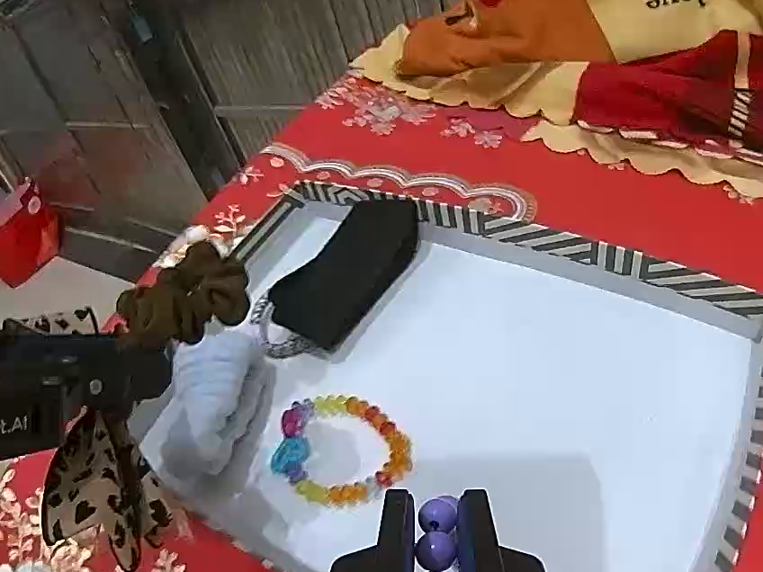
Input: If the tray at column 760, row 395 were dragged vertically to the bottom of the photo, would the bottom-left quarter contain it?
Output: no
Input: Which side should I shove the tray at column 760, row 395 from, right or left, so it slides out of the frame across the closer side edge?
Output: left
